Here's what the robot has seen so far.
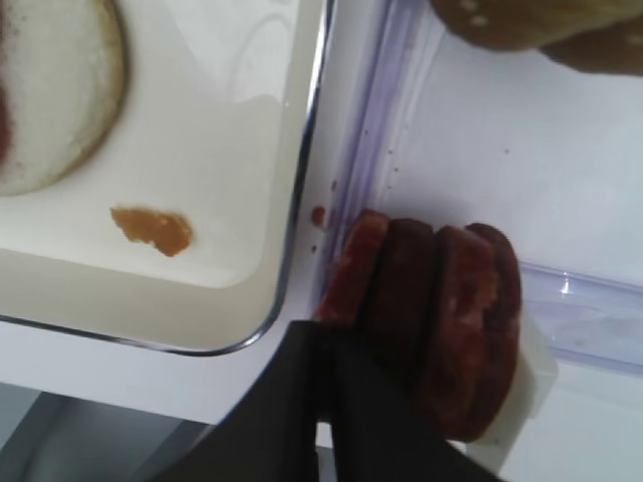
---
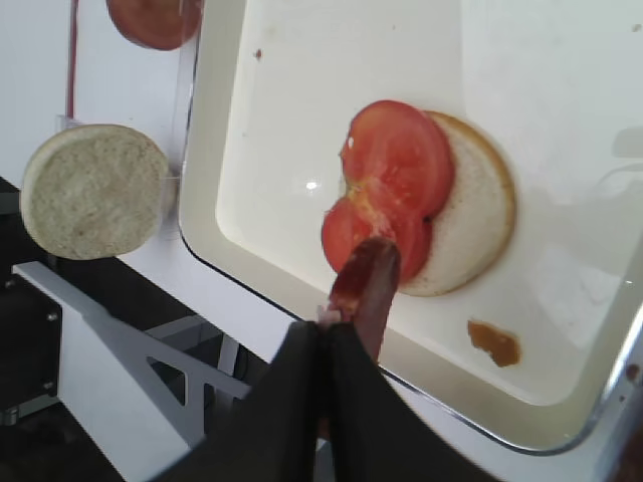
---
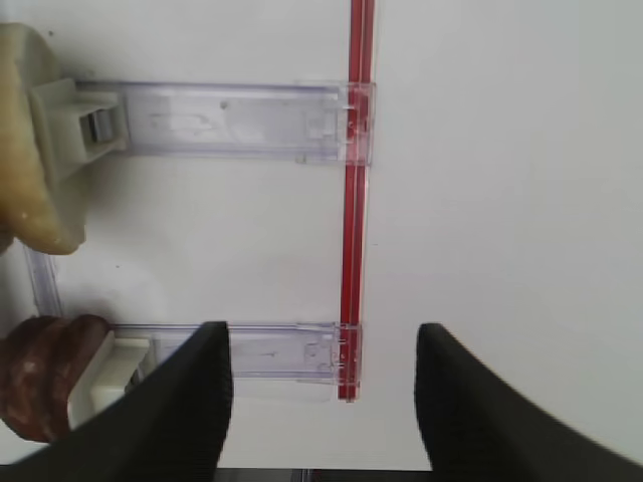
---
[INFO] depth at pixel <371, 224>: 25 cm
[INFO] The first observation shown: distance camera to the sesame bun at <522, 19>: 7 cm
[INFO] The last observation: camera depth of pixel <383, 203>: 25 cm
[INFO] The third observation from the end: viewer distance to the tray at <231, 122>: 15 cm
